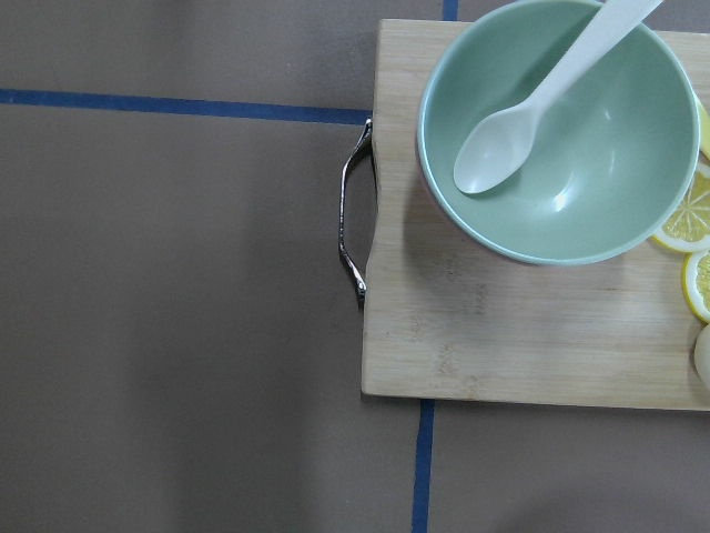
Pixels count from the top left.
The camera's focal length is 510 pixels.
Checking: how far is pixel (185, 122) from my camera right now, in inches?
13.4 in.
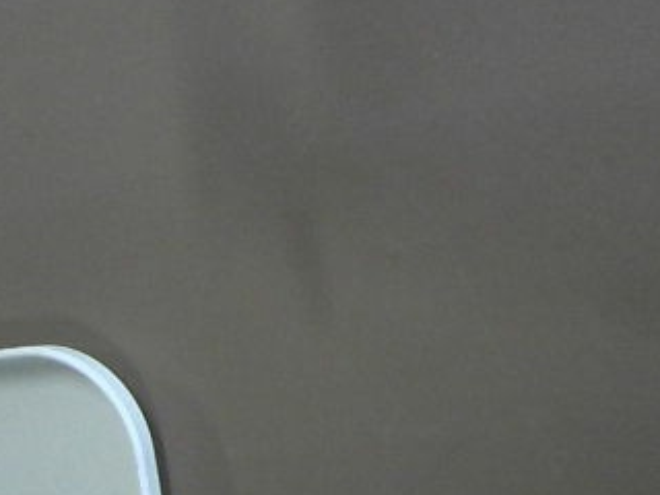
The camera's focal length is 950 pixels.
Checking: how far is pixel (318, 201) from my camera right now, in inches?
10.4 in.
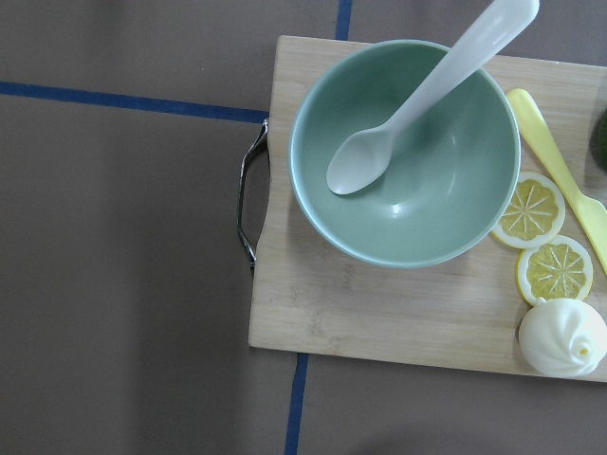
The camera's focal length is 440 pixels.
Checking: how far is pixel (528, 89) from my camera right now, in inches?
13.1 in.
